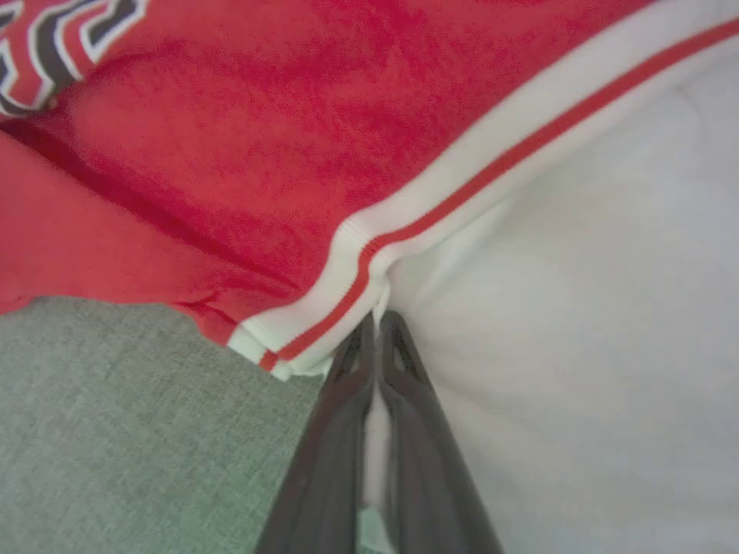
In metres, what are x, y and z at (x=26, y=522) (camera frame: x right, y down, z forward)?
(-0.091, 0.065, 0.101)

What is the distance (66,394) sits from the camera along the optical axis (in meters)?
0.10

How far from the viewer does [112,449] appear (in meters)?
0.10

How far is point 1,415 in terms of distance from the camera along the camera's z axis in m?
0.11

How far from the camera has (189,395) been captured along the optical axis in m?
0.10

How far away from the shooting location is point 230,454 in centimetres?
9.1

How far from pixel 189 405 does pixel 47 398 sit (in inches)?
1.81

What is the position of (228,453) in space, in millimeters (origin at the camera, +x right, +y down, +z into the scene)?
(-33, 41, 91)

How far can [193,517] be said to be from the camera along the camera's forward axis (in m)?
0.09

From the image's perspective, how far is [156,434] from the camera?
0.314ft

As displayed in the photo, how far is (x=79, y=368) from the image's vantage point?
10.5 cm

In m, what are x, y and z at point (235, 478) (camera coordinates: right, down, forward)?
(-0.031, 0.047, 0.090)

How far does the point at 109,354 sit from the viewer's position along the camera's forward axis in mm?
104
